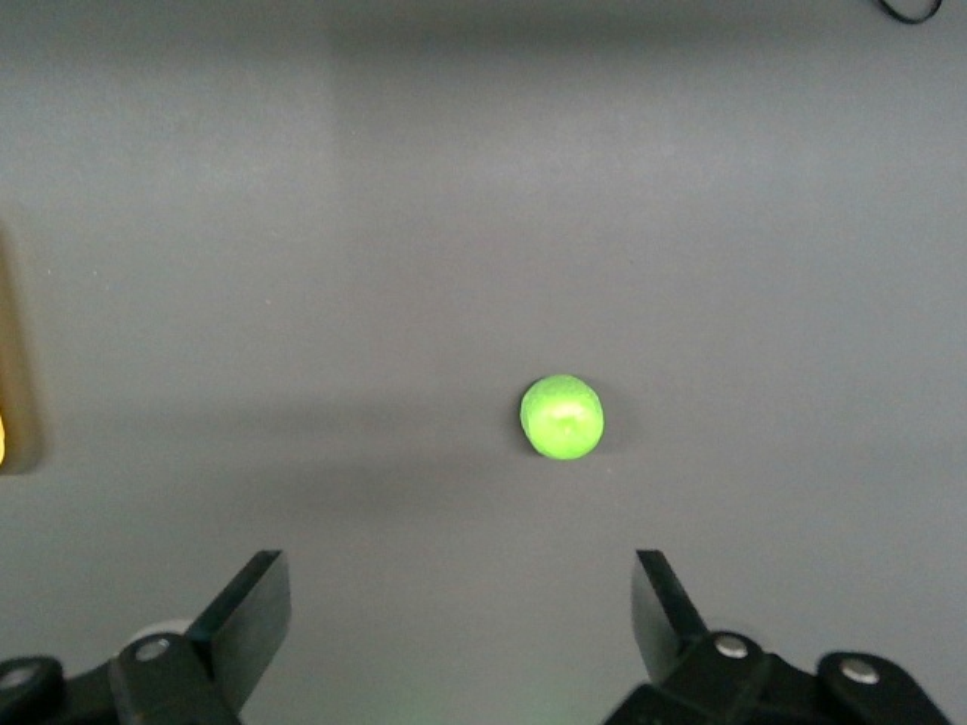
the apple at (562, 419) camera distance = 502 mm
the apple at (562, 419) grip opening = 73 mm
